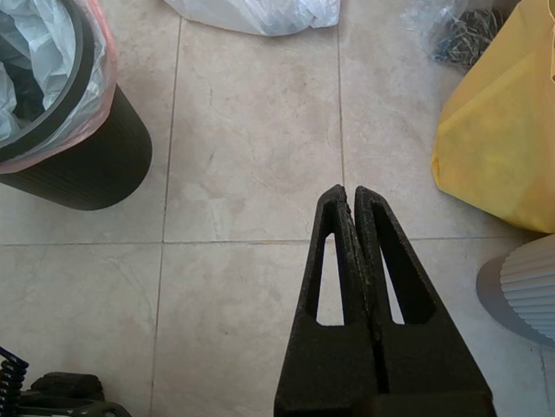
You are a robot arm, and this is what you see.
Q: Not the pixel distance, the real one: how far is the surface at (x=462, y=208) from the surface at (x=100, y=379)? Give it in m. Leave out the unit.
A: 0.647
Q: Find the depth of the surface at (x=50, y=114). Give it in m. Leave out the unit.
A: 0.457
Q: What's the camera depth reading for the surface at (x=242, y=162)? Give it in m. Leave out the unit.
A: 0.718
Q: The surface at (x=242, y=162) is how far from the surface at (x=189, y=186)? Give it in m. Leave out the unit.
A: 0.101
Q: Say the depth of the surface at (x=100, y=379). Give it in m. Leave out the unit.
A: 0.635
